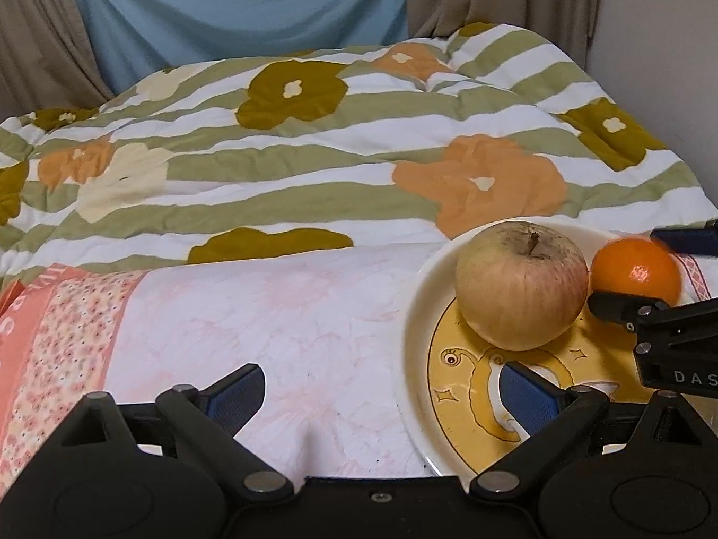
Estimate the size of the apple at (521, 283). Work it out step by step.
Real span: about 7.0 cm
Edge pixels: (521, 221), (521, 351)
Apparent span = 351 - 221 = 130 px
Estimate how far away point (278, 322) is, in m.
0.251
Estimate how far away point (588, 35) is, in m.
1.015
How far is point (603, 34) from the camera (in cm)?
95.1
